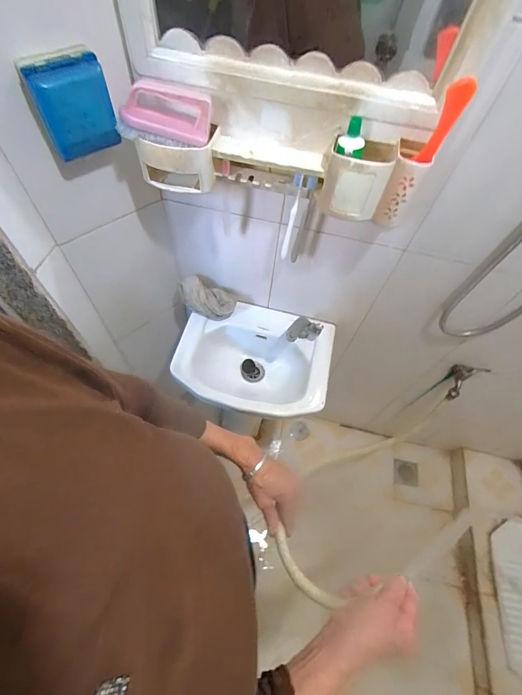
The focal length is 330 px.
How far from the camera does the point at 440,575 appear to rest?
114.4 cm

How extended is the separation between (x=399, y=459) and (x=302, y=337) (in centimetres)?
86.9

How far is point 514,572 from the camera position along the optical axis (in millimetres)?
1112

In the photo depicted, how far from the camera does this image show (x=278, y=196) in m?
0.588

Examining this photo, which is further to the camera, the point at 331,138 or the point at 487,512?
the point at 487,512

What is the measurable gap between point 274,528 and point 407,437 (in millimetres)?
1026

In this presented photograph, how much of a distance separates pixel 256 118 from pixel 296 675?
70.3cm

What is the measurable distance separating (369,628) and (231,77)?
720 millimetres

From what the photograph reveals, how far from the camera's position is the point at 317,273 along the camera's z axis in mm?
753

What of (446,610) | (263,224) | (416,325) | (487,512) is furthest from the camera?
(487,512)

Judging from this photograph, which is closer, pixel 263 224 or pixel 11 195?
pixel 11 195

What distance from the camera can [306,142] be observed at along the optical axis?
19.82 inches

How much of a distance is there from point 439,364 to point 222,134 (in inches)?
31.73

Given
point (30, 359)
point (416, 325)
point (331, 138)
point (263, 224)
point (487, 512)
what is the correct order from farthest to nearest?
1. point (487, 512)
2. point (416, 325)
3. point (263, 224)
4. point (331, 138)
5. point (30, 359)

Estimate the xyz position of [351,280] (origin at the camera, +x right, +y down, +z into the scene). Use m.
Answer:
(0.210, -0.154, 0.749)

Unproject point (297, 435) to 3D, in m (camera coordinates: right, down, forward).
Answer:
(0.154, 0.362, 1.351)

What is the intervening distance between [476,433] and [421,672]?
77.7cm

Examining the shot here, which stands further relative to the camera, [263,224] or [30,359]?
[263,224]

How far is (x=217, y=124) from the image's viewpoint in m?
0.502

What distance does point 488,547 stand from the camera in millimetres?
1156

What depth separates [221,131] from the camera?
0.513 metres

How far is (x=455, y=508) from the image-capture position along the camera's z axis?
1236 millimetres

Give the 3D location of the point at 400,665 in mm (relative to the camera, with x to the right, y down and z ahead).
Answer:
(434, 986, 1019)
